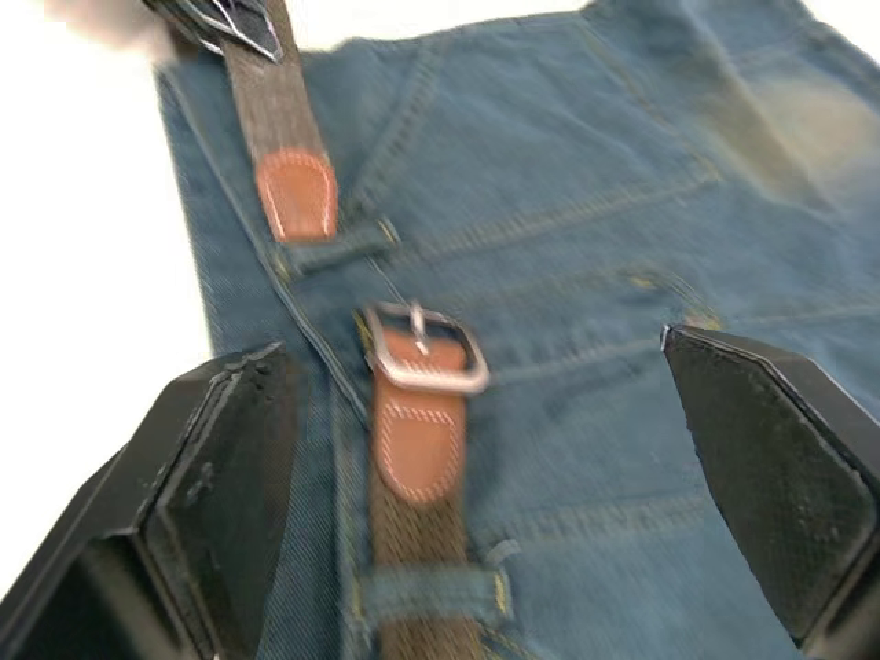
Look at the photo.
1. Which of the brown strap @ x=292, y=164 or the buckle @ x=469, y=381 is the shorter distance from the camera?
The buckle.
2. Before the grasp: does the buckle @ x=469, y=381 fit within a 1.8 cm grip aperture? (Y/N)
N.
